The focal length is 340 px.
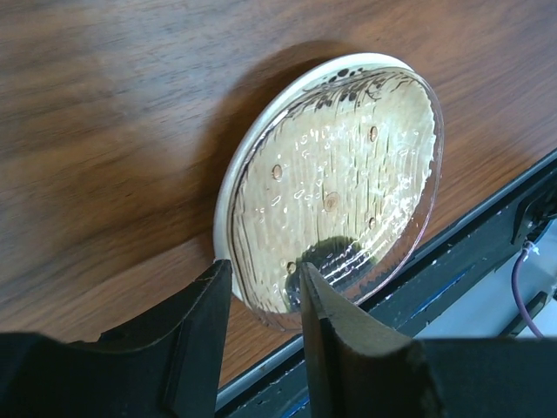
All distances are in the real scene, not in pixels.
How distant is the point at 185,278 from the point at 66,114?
0.304 ft

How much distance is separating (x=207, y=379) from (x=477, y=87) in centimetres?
25.9

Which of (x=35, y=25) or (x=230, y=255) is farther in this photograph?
(x=230, y=255)

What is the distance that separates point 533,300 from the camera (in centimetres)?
72.1

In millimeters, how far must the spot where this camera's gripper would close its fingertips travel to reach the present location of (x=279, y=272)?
42

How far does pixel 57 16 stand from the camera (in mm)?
99

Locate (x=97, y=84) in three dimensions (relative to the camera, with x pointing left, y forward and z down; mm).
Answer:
(62, 113, -43)

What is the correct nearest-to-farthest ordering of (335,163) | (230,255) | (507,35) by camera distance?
(230,255)
(335,163)
(507,35)

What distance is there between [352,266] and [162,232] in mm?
128

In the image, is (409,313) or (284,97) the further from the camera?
(409,313)

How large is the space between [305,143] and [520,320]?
777mm

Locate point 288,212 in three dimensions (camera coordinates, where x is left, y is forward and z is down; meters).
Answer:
(-0.002, 0.179, 0.001)

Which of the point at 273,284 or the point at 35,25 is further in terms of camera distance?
the point at 273,284

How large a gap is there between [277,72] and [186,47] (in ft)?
0.136

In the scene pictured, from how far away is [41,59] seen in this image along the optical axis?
4.00 inches

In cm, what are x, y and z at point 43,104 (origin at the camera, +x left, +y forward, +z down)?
(7.7, 10.7, -3.4)

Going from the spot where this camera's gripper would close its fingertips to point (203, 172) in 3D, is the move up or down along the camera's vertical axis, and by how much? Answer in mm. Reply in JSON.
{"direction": "up", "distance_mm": 42}

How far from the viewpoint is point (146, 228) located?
14.7 cm

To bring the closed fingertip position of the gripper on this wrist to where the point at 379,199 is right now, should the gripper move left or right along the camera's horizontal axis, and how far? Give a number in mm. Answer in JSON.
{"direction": "right", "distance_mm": 68}

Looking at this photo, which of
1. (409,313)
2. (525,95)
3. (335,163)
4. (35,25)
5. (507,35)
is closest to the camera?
(35,25)

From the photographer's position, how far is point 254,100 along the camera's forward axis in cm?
14.8

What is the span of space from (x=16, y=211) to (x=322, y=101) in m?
0.126

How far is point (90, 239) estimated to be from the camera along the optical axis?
0.443ft

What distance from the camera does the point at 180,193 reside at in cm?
14.9

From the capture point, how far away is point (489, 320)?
590 mm

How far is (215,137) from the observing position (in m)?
0.146

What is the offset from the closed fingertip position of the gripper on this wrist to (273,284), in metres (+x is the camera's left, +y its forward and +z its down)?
(-0.002, 0.039, 0.015)
